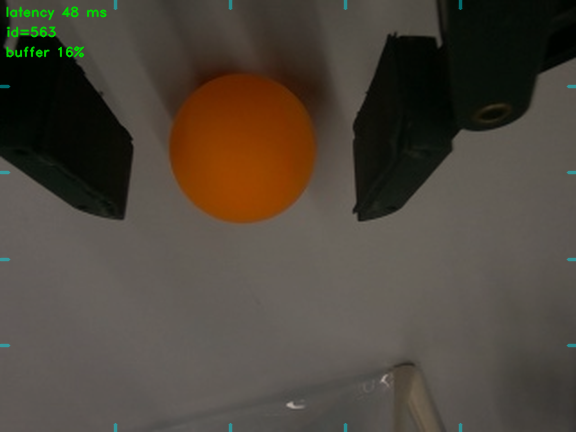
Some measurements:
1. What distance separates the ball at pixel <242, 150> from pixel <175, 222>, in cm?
5.8 cm
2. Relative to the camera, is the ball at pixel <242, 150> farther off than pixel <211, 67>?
No
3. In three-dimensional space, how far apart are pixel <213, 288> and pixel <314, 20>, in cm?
10.1 cm
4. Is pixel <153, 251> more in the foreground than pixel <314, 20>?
No
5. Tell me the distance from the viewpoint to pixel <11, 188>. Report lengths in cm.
13.0 cm
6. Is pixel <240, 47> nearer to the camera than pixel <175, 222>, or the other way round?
Pixel <240, 47>
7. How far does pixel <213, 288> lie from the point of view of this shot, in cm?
15.3 cm
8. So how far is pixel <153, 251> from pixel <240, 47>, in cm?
7.8 cm
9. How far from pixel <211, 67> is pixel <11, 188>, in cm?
8.2 cm
